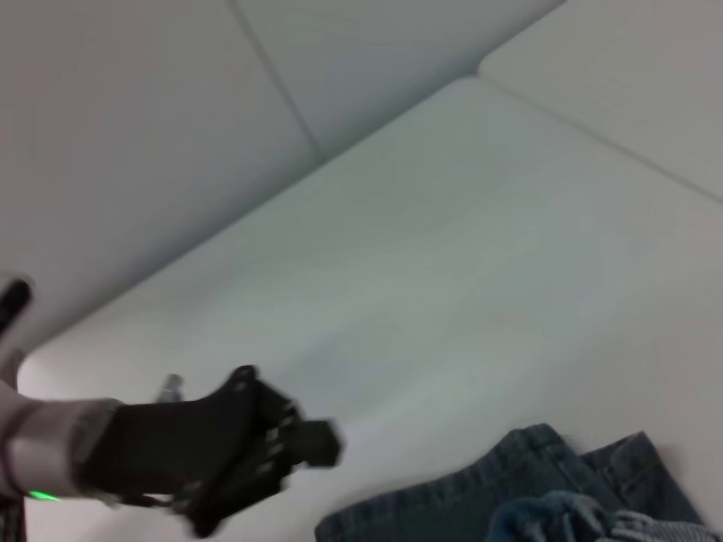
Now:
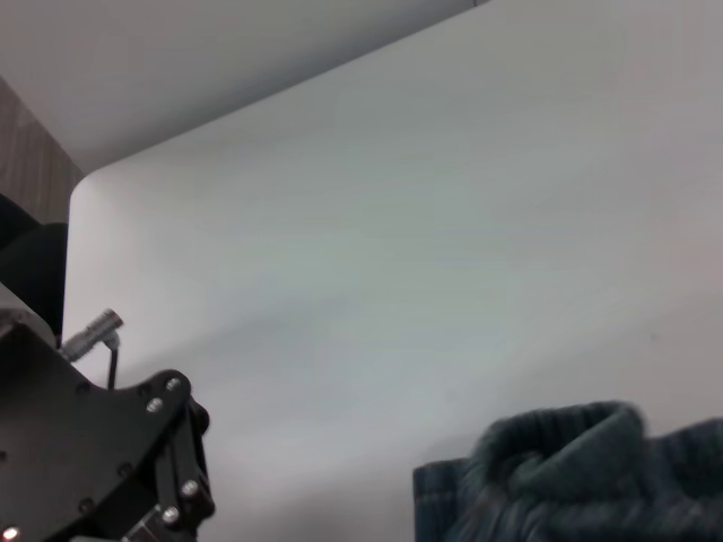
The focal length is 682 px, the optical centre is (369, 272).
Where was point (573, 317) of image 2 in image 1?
[418, 383]
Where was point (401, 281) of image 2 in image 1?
[293, 385]
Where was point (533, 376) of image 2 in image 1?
[395, 433]
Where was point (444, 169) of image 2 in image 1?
[315, 291]
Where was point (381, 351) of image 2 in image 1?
hidden
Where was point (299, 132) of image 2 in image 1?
[201, 285]
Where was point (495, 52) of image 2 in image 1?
[342, 194]
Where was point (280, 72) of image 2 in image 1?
[181, 240]
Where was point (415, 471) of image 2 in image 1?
[315, 525]
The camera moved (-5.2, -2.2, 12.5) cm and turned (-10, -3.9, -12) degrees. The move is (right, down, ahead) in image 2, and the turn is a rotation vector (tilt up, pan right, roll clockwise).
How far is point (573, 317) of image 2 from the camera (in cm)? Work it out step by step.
Match in image 1: (418, 383)
Lens distortion: small
With the camera's turn undone = (418, 383) rotated by (10, 3.9, 12) degrees = (452, 277)
Parallax in x = 452 - 573 = -121 px
Pixels from centre = 452 - 369 = 83 px
Depth = (focal length · move right - pixels from centre · move ahead) / parallax = (682 · (-5.2) - 83 · 12.5) / (-121) = (-3546.4 - 1037.5) / (-121) = -4583.9 / (-121) = 37.9 cm
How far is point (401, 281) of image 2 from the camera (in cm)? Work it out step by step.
Match in image 1: (293, 385)
Lens distortion: small
With the camera's turn undone = (293, 385) rotated by (10, 3.9, 12) degrees = (331, 252)
Parallax in x = 331 - 401 = -70 px
Pixels from centre = 331 - 369 = -38 px
Depth = (focal length · move right - pixels from centre · move ahead) / parallax = (682 · (-5.2) - (-38) · 12.5) / (-70) = (-3546.4 - (-475)) / (-70) = -3071.4 / (-70) = 43.9 cm
